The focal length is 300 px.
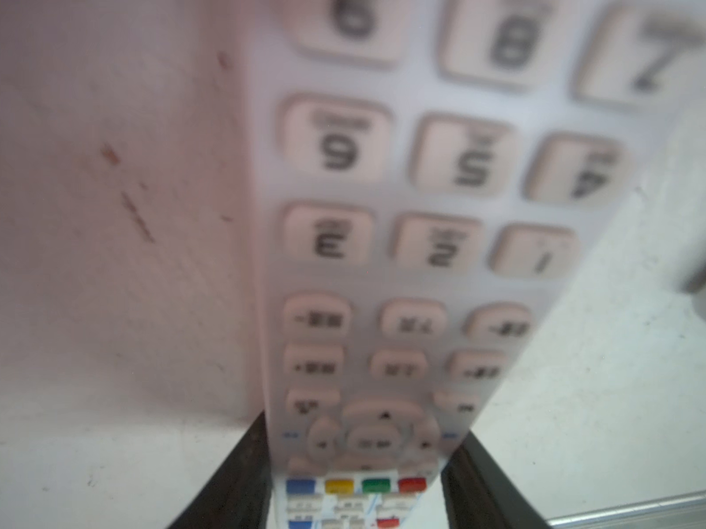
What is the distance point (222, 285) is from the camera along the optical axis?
6.7 centimetres

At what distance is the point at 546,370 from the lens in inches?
3.56

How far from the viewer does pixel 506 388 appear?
94 mm

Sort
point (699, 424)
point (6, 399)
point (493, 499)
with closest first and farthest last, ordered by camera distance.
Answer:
point (493, 499)
point (6, 399)
point (699, 424)

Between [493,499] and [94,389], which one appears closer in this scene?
[493,499]

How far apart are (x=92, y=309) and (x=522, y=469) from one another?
0.162m

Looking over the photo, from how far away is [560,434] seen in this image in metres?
0.113

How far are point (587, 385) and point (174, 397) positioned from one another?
0.421ft

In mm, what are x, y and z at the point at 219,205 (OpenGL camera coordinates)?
(-25, 10, -56)

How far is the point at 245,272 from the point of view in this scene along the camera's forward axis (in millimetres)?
65

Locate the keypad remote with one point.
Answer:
(430,247)

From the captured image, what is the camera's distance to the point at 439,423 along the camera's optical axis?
2.51 inches

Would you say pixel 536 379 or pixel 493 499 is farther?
pixel 536 379

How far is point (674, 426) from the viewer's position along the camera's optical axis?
0.115m

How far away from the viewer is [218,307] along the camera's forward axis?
0.070 m

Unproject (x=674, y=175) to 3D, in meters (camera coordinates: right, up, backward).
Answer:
(0.063, 0.016, -0.057)

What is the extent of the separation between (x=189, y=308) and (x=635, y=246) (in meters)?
0.103

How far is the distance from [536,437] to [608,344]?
5.0 centimetres
